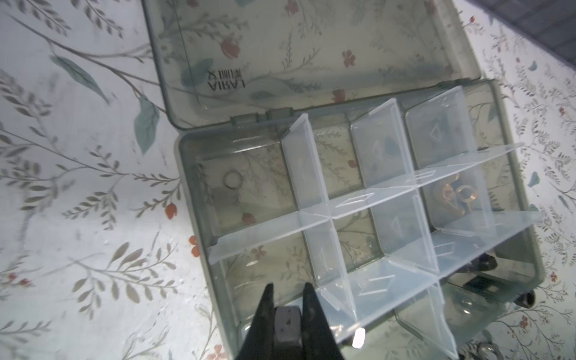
Q: Along the viewing direction, how far away is pixel (x=505, y=131)?
A: approximately 19.9 centimetres
Q: Where along the depth axis is pixel (x=496, y=56), counting from the camera?
A: approximately 28.3 centimetres
Q: How far from the camera would you say pixel (x=320, y=159) is?
A: approximately 18.7 centimetres
Q: How far away does the silver nut located at (x=225, y=179) sit from the point where this was shot?
A: approximately 16.0 centimetres
Q: Compared to pixel (x=147, y=74), how much farther from the lens is pixel (x=358, y=263)?
A: approximately 4.3 centimetres
Q: Tell me the distance from the camera to pixel (x=109, y=269).
A: approximately 13.4 centimetres
Q: I need the actual distance from pixel (x=358, y=263) to the silver nut located at (x=225, y=179), not the on-screen one.
A: approximately 14.2 centimetres
